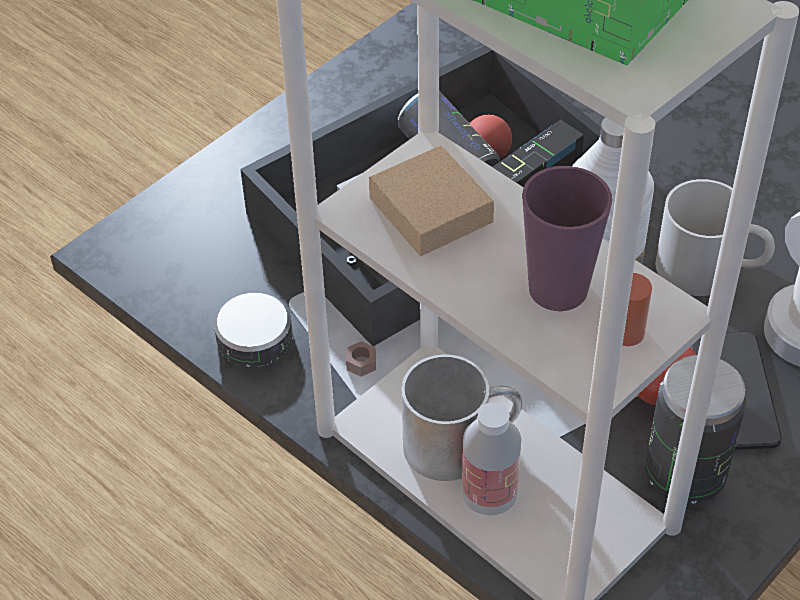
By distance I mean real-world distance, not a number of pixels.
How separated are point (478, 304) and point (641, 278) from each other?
14.4 cm

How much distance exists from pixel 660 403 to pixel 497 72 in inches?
23.88

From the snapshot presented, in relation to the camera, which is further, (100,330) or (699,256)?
(100,330)

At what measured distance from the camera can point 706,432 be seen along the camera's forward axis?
4.734 ft

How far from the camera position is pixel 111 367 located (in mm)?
2664

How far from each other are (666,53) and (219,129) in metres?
2.138

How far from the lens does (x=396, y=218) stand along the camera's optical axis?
4.369 feet

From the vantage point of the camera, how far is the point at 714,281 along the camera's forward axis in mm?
1240

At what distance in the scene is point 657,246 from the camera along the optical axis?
177.6 cm

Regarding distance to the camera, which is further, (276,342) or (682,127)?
(682,127)

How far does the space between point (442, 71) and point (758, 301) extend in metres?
0.480

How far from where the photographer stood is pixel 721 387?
4.767 feet

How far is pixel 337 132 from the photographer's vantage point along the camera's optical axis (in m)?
1.812

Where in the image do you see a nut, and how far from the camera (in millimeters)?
(361, 352), 1668 millimeters

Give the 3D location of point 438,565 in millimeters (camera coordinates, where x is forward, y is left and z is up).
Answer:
(1523, -39, -267)

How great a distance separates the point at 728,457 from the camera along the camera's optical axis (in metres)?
1.496

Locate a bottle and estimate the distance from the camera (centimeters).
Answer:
(491,461), 145.2 centimeters

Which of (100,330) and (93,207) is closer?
(100,330)

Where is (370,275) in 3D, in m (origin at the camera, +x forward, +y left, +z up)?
(1.749, 0.034, 0.028)
